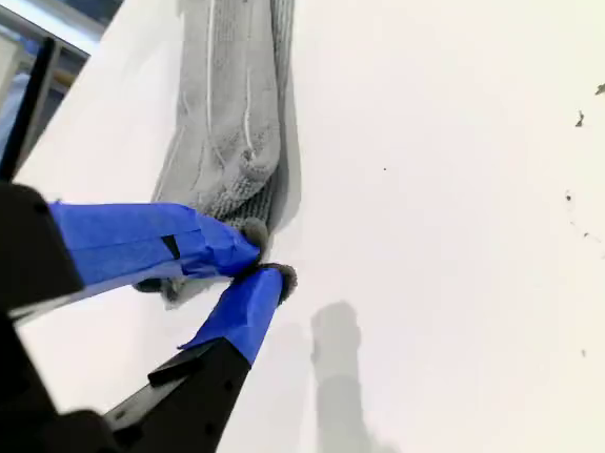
1. Point x=525, y=244 nearer to the lens than point x=471, y=71? Reply YES or NO.
YES
2. I'm checking: point x=403, y=58 further than 40 cm from the camera? Reply YES or NO.
NO
3. Find the depth of point x=517, y=78. In centimeters, please.
roughly 13.9 cm
